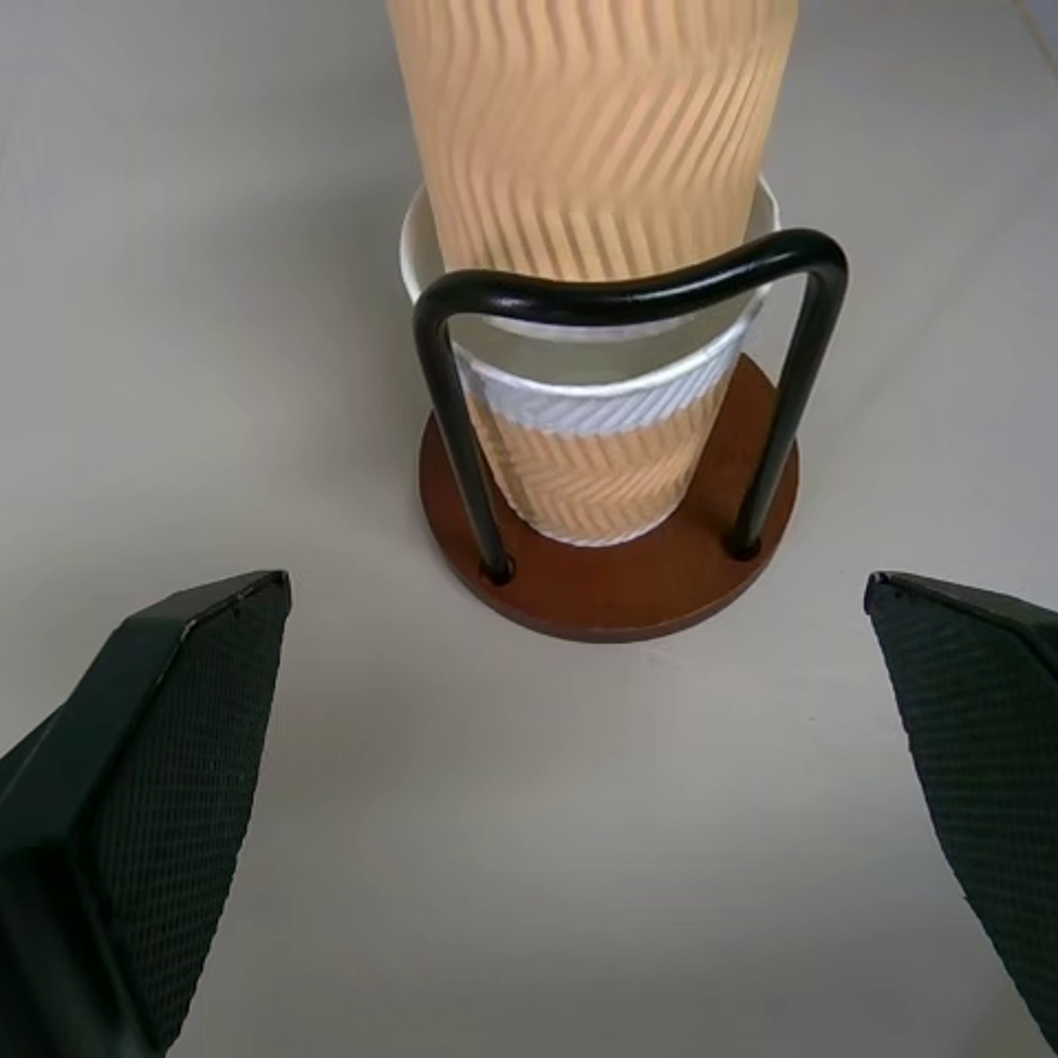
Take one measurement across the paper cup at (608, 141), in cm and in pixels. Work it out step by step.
Real size: about 5.4 cm
Opposite edges: (417, 141), (763, 141)
Size in pixels = 763 - 417 = 346 px
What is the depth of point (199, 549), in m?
0.260
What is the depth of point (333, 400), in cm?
27.2
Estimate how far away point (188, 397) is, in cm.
28.1
